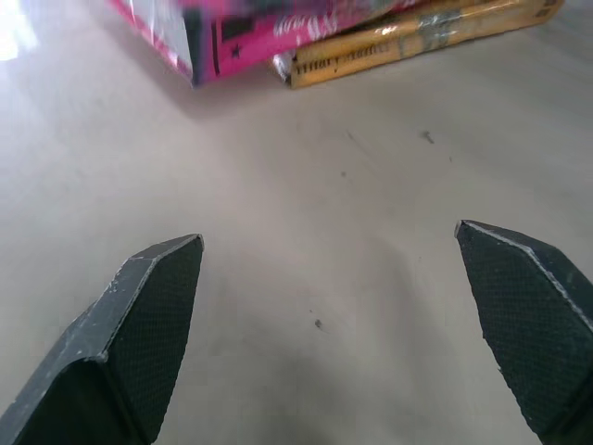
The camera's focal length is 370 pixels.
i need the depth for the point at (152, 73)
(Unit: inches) 6.7
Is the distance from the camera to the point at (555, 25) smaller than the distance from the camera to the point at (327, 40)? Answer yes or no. No.
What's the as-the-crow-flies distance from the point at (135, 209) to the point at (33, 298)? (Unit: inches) 1.6
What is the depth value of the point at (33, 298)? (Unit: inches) 4.0
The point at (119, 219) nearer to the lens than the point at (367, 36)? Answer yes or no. Yes.
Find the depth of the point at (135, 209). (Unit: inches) 5.0
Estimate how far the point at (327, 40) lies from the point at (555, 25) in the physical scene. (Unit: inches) 9.1
